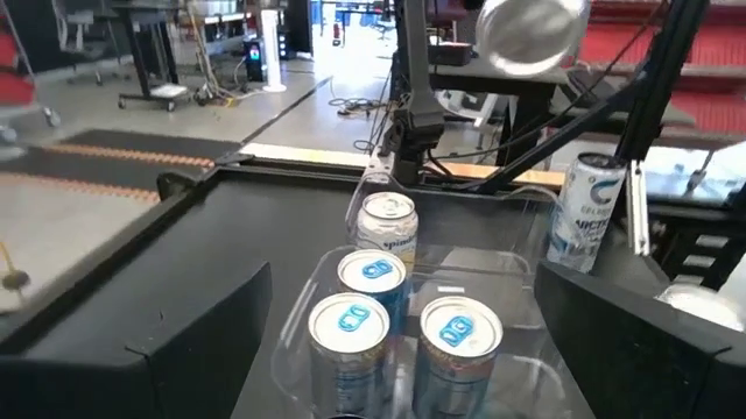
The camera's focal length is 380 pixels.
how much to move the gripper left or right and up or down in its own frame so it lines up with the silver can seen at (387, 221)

0.001 m right and 0.085 m down

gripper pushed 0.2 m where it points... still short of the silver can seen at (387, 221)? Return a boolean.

True

